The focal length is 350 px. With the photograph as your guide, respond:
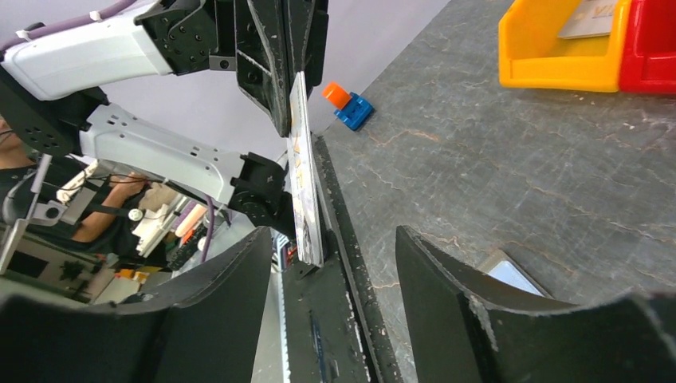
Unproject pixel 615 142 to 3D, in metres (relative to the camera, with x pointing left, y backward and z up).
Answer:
(-0.235, -0.287, 0.043)

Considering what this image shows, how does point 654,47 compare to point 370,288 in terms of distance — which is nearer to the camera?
point 654,47

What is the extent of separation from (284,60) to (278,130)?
3.7cm

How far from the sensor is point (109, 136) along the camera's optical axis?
0.414 meters

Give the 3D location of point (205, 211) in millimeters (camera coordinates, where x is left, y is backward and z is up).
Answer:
(350, -917, -50)

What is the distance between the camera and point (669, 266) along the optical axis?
0.731 feet

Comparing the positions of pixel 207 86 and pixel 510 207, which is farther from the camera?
pixel 207 86

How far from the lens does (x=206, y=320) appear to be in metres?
0.073

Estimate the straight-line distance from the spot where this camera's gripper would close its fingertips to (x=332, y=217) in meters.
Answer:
0.395

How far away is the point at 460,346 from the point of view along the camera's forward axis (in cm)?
7.1

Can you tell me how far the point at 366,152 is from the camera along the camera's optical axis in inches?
22.50

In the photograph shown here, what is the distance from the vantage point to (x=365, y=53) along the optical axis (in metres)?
0.736

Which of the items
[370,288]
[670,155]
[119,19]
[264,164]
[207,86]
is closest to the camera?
[670,155]

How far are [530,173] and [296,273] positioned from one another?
0.342 m

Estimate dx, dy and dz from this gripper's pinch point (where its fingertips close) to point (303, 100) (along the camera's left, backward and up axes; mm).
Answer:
(15, -18, 62)

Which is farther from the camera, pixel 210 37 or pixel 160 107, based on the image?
pixel 160 107

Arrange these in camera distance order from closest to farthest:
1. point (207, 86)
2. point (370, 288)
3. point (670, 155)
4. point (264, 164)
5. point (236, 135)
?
point (670, 155) < point (370, 288) < point (264, 164) < point (207, 86) < point (236, 135)

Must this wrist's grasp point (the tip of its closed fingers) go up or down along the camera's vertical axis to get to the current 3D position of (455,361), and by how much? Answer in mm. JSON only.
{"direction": "down", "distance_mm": 19}

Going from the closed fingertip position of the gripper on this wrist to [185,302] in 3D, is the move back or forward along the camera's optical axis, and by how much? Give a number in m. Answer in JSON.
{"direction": "back", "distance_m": 0.081}

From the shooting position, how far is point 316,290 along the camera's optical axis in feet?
1.547

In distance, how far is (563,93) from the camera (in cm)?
34.8

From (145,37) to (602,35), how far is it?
1.435ft

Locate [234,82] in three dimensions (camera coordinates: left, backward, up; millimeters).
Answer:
(214, -724, 232)

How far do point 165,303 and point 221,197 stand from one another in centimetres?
41.7

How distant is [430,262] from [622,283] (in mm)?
223

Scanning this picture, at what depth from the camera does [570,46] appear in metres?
0.366

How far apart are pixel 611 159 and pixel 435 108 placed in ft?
0.805
